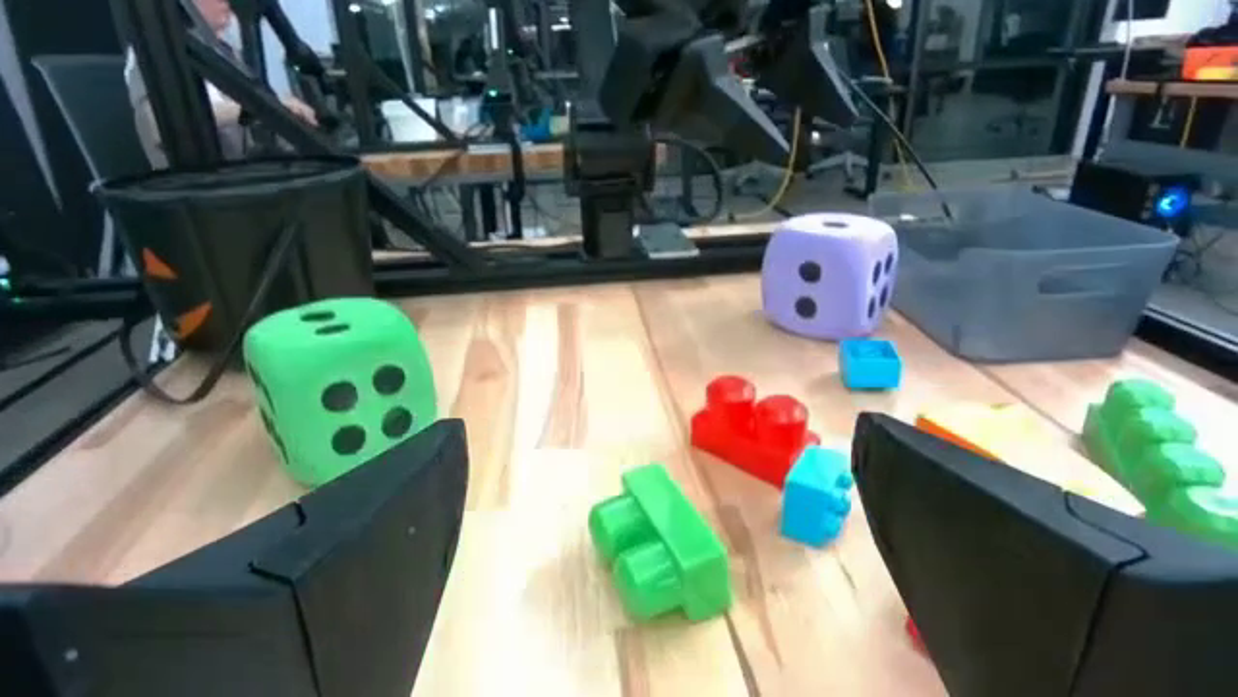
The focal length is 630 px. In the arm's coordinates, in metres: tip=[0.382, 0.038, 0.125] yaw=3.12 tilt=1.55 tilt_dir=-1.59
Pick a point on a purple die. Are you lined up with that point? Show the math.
Purple die: pixel (830, 273)
Spot straight below the gripper: below the image
Error right in the image ~ 0.138 m
Error up in the image ~ 0.350 m
Image right, in the arm's axes = (cos(yaw), sin(yaw)) = (cos(3.12), sin(3.12)) = (-1.000, 0.022)
Image up, in the arm's axes = (-sin(yaw), cos(yaw)) = (-0.022, -1.000)
Move = error right * image right + error up * image up = 0.138 * (-1.000, 0.022) + 0.350 * (-0.022, -1.000) = (-0.146, -0.347) m
Goal = tip + move = (0.382, 0.038) + (-0.146, -0.347) = (0.236, -0.309) m
Distance to move = sqrt((-0.146)**2 + (-0.347)**2) = 0.376 m
Lined up (within 0.02 m)? 0.376 >= 0.02, so no
